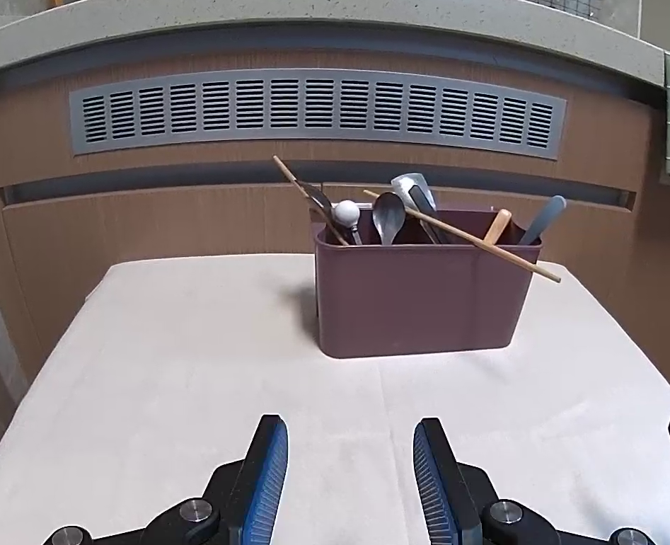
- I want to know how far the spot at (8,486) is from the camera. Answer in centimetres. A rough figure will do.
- 21 cm
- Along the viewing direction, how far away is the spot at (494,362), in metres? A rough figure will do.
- 0.36 m
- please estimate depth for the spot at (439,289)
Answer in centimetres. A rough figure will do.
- 33 cm
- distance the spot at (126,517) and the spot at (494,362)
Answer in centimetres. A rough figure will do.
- 31 cm
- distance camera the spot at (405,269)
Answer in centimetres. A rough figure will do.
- 32 cm
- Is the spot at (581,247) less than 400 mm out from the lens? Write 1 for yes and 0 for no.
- 0
